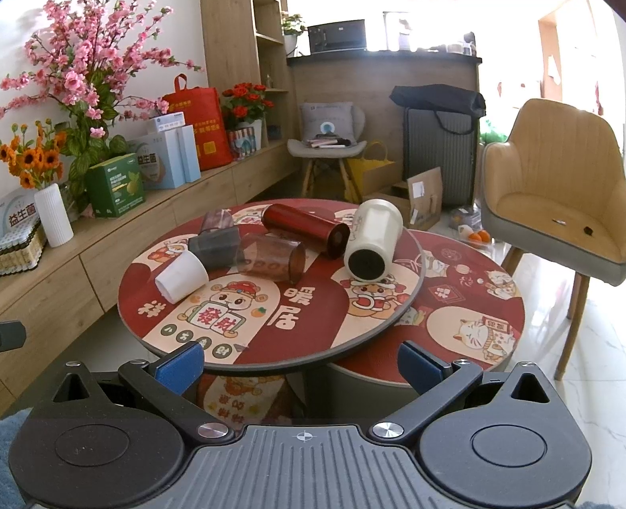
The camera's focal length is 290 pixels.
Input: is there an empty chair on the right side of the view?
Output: Yes, on the right.
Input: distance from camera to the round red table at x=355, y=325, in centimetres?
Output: About 37.0 cm.
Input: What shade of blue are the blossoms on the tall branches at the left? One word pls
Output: Pink
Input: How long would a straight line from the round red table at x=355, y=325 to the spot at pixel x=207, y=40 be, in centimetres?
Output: About 203.8 cm.
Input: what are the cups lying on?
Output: A round table with a red patterned top.
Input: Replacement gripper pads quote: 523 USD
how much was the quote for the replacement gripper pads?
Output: The quote was 523 USD.
